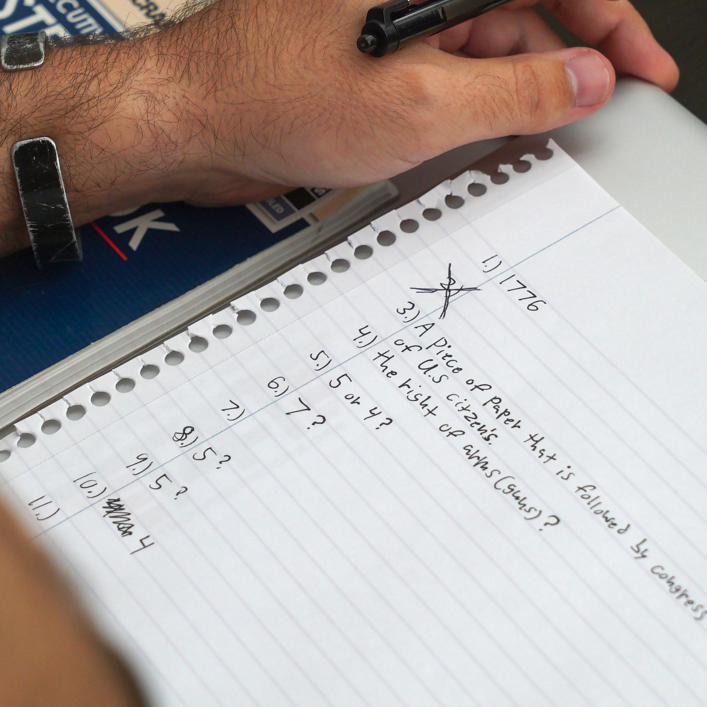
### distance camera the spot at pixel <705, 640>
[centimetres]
31.7 cm.

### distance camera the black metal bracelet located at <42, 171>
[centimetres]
42.0 cm.

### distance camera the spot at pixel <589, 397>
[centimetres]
35.1 cm.

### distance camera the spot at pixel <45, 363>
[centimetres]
39.3 cm.

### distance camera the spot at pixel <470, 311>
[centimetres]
36.9 cm.

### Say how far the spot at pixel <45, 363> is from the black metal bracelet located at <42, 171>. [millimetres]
70 mm.

